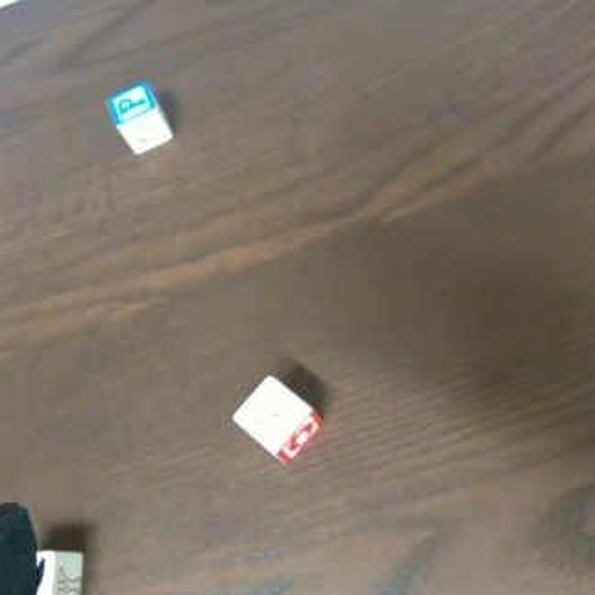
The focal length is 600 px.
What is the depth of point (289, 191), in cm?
38.9
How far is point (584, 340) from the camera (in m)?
0.32
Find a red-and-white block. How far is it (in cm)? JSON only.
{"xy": [276, 416], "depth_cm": 30.0}
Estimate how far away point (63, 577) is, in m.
0.30
